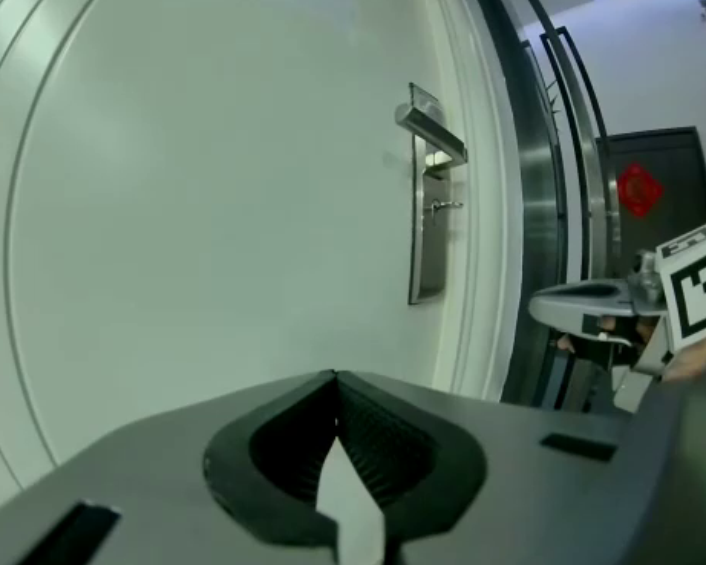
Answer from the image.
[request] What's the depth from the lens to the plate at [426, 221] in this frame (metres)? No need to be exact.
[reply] 0.30 m
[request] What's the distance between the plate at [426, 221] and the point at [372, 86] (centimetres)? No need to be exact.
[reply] 20 cm
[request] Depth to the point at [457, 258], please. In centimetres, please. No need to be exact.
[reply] 35 cm
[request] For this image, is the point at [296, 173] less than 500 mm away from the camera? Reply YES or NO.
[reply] YES
